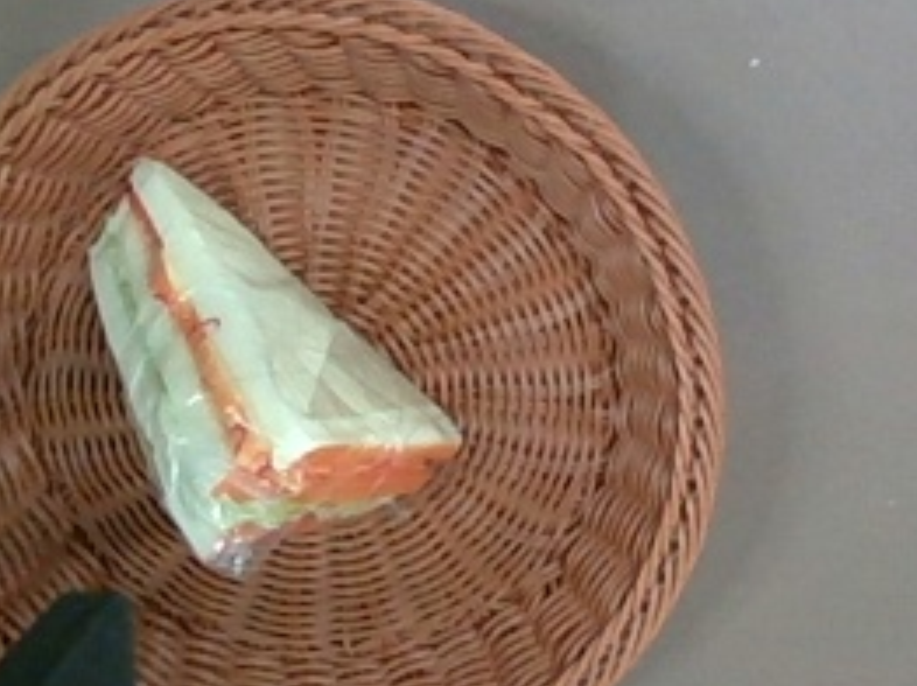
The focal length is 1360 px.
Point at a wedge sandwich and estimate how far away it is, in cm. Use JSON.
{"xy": [257, 372], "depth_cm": 40.6}
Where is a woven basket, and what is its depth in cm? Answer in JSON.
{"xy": [572, 554], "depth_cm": 50.7}
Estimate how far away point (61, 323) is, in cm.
49.9
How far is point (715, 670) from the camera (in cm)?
53.4
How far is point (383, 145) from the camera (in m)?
0.494
